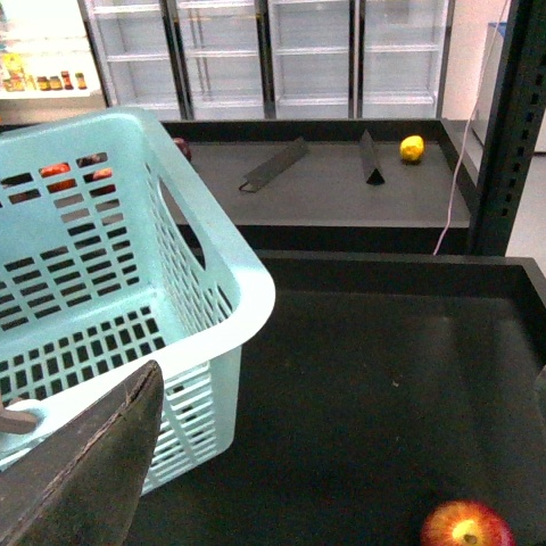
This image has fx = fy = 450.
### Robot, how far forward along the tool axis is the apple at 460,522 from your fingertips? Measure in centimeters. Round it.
16 cm

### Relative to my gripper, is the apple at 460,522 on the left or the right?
right

